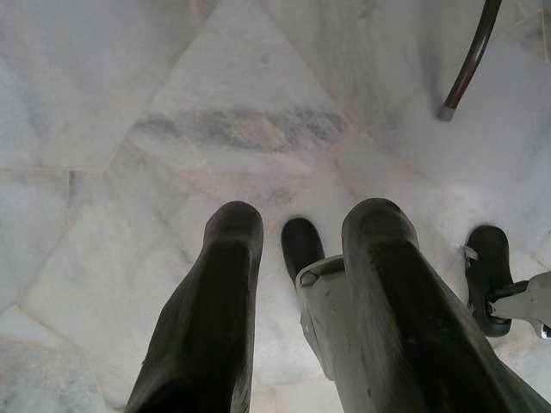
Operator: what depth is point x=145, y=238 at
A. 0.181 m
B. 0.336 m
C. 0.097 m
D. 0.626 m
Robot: D
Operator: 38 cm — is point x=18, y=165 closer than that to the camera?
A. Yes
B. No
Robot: B
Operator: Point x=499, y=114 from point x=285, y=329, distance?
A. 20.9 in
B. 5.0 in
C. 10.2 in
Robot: A
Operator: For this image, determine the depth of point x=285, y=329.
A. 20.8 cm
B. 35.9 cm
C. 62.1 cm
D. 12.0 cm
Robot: C
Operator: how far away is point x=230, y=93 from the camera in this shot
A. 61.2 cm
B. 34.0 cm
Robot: A
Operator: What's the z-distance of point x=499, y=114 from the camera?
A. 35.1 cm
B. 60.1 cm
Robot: B
